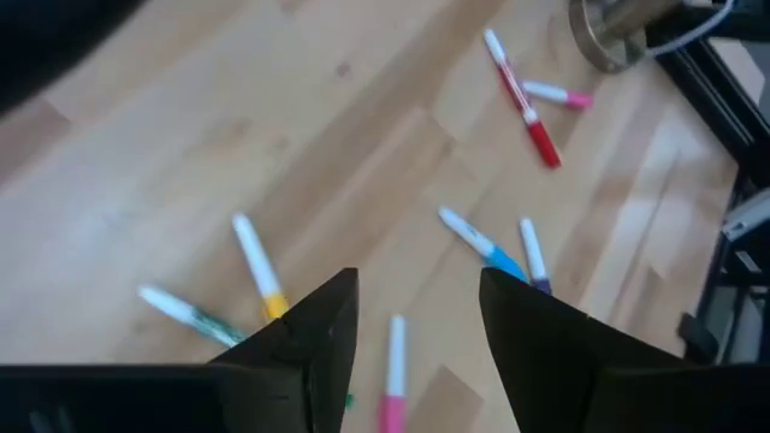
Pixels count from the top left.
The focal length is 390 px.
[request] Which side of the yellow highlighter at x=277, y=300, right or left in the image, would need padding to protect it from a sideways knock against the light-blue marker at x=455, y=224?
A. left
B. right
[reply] B
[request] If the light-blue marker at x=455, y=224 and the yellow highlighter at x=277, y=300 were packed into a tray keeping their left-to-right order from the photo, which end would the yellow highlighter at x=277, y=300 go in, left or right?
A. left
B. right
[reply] A
